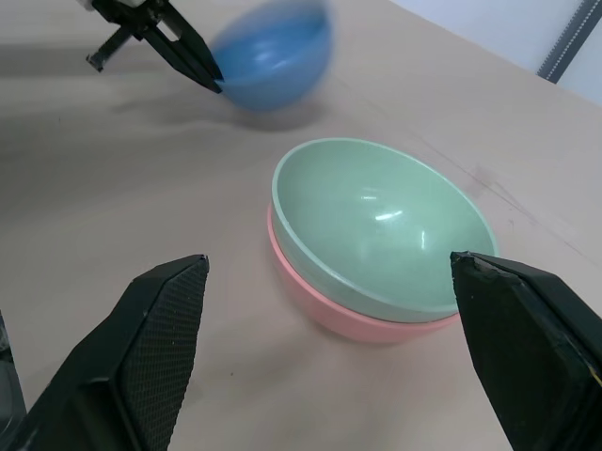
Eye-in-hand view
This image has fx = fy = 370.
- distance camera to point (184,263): 3.5 inches.
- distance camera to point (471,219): 9.2 inches.
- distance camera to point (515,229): 12.7 inches.
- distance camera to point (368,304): 6.7 inches.
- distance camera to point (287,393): 7.6 inches.
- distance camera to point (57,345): 7.7 inches.
